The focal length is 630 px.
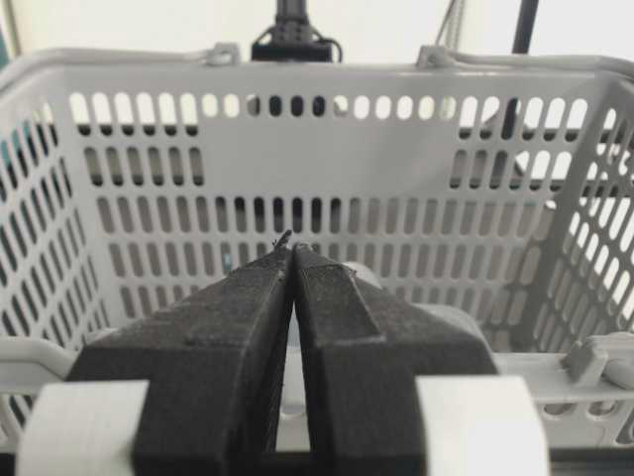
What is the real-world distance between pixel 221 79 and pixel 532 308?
338mm

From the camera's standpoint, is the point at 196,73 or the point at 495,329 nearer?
the point at 196,73

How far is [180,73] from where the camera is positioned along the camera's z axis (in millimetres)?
422

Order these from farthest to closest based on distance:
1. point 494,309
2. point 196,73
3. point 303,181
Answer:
1. point 494,309
2. point 303,181
3. point 196,73

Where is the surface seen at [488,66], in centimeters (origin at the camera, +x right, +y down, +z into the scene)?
(12.4, -11.3, 42.5)

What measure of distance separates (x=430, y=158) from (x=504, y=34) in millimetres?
821

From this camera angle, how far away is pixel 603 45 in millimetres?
1288

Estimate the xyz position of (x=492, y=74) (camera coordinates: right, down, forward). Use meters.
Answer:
(0.125, -0.106, 0.421)

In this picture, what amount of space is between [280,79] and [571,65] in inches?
7.75

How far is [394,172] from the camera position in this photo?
0.485m

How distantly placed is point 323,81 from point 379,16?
80.9 centimetres

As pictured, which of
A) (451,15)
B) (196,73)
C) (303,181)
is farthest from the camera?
(451,15)

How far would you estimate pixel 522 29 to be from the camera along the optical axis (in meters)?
1.140

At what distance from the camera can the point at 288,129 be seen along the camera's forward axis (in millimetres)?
463

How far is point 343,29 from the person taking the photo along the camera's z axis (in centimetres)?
118.0

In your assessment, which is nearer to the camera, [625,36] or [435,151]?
[435,151]

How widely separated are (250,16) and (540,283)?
2.689ft

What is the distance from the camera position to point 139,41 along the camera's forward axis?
1197mm

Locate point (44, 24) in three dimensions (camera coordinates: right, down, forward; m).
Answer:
(-0.496, -0.397, 1.190)

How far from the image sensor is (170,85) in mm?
428

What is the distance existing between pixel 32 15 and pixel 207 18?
0.334 metres

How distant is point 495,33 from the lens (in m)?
1.179

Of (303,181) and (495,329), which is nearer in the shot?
(303,181)
